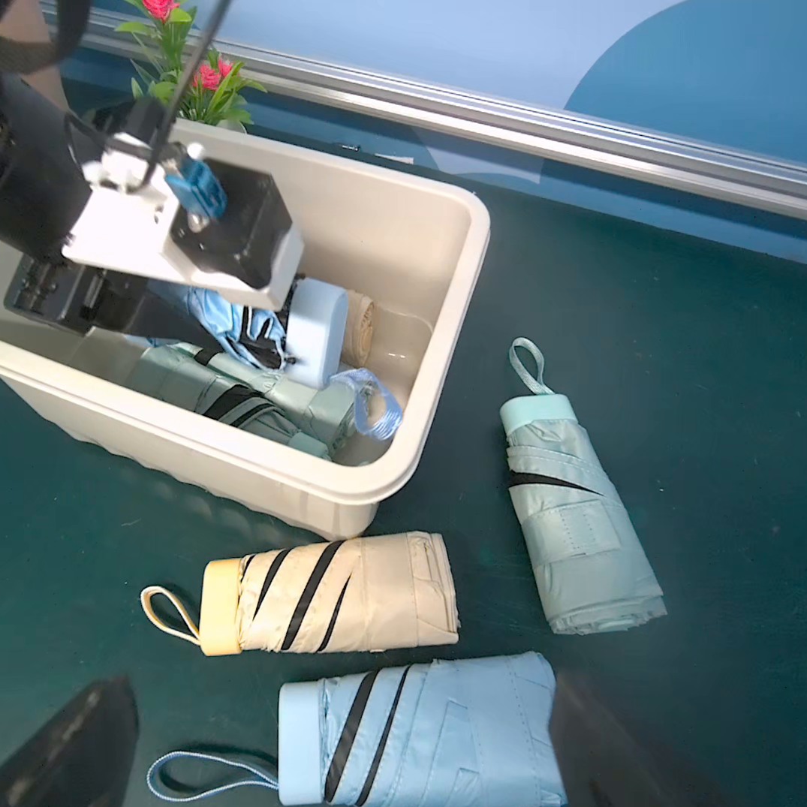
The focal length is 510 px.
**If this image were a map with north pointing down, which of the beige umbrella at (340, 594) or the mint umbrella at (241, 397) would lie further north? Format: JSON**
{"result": "the beige umbrella"}

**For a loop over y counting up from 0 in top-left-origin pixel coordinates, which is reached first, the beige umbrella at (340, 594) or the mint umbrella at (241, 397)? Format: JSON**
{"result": "the mint umbrella"}

